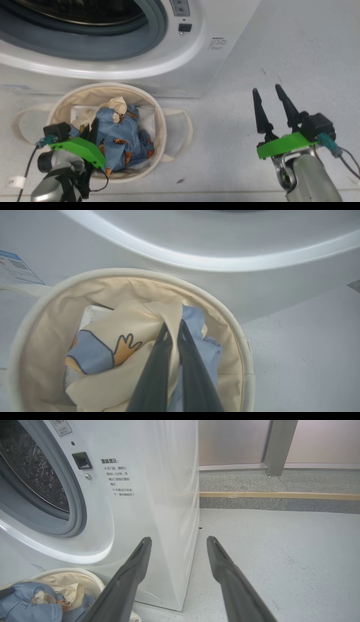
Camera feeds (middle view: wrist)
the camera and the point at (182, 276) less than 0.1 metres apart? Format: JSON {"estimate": false}
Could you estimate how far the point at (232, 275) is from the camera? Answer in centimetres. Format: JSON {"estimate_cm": 22.5}
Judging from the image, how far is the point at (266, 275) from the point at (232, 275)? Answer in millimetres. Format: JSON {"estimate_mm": 53}
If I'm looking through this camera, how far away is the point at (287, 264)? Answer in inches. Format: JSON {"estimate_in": 7.6}
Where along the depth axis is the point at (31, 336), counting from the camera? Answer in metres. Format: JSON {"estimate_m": 0.152}
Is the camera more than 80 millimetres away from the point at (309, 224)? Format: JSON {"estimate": true}
